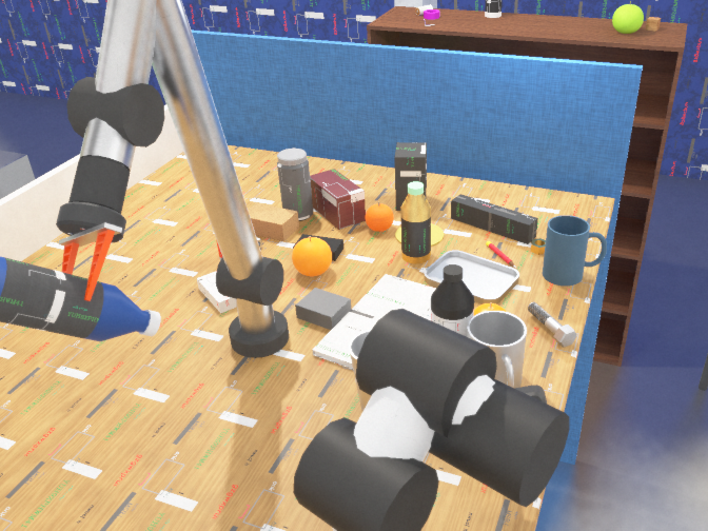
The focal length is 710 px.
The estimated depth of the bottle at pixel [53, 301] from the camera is thirty inches.
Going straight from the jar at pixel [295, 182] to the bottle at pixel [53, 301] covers thirty-one inches.
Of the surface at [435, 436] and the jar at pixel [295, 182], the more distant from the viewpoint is the jar at pixel [295, 182].
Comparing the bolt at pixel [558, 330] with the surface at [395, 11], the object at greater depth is the surface at [395, 11].
